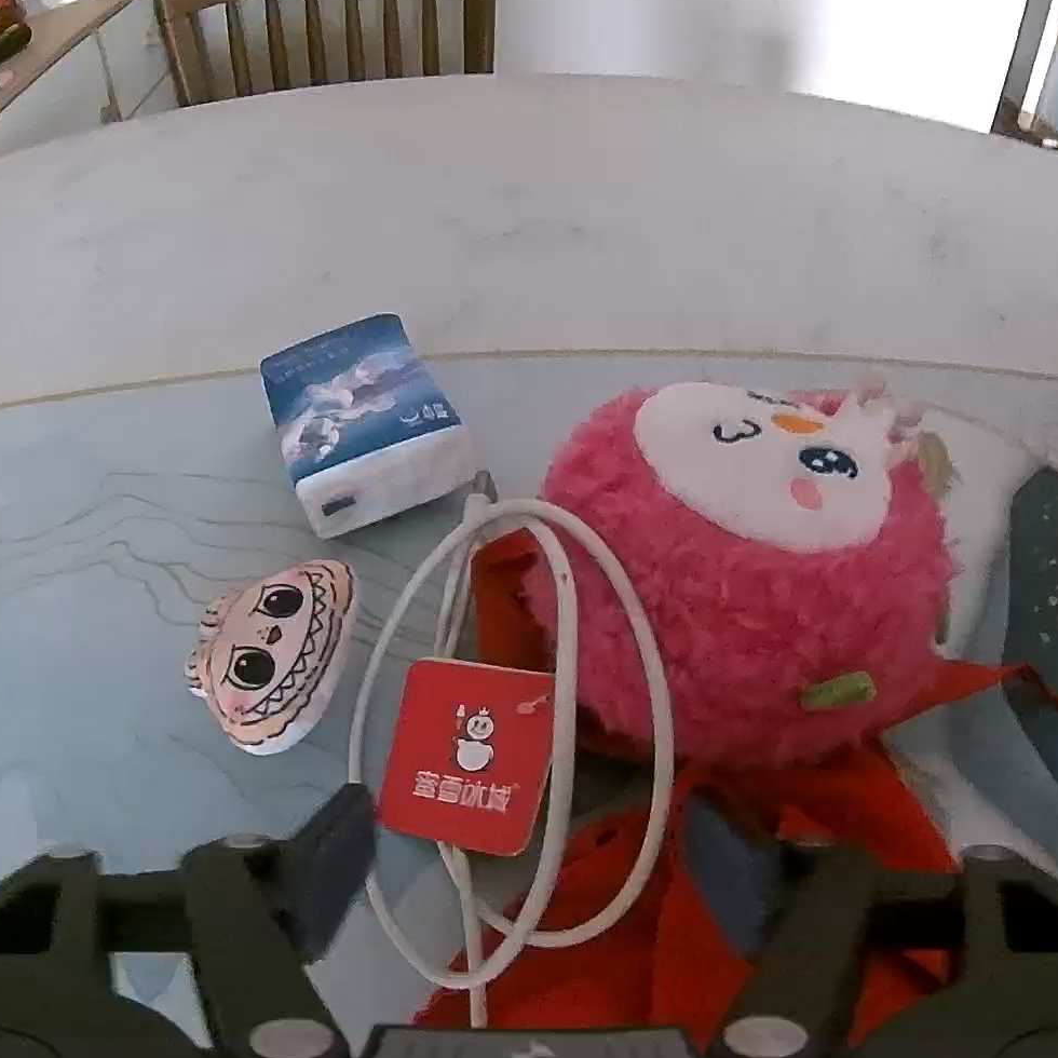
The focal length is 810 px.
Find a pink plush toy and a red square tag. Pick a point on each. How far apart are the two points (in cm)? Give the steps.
Pink plush toy: at (774, 529), depth ≈ 15.1 cm
Red square tag: at (469, 763), depth ≈ 19.2 cm
Offset in the image plane ≈ 8.1 cm
Depth offset = 19.2 - 15.1 = 4.1 cm
Total distance = √(offset in the image plane² + depth offset²) = √(8.1² + 4.1²) = 9.1 cm
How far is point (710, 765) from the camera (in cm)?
16.1
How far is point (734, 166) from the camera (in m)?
0.378
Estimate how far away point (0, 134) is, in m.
0.487
